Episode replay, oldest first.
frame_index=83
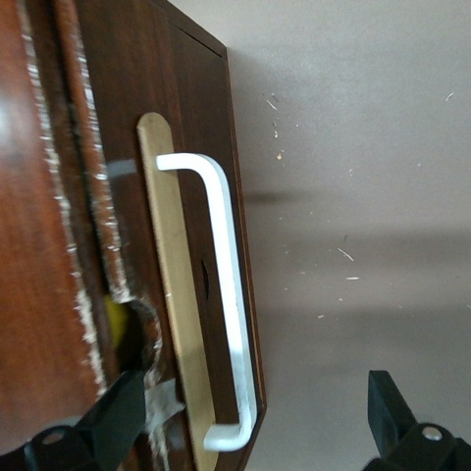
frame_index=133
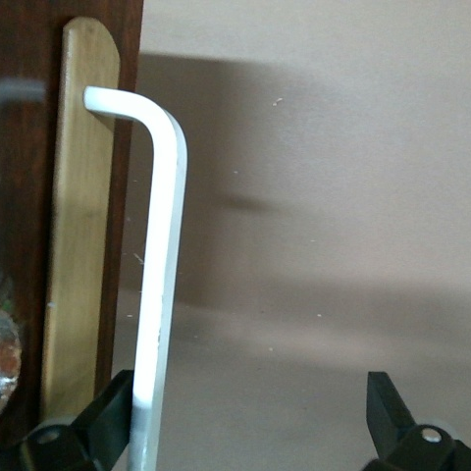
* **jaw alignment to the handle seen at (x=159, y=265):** Left by 2.8 centimetres, up by 5.8 centimetres
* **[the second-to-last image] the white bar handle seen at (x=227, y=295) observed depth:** 19.1 centimetres
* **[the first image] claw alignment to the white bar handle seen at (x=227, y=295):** Left by 1.7 centimetres, up by 3.2 centimetres
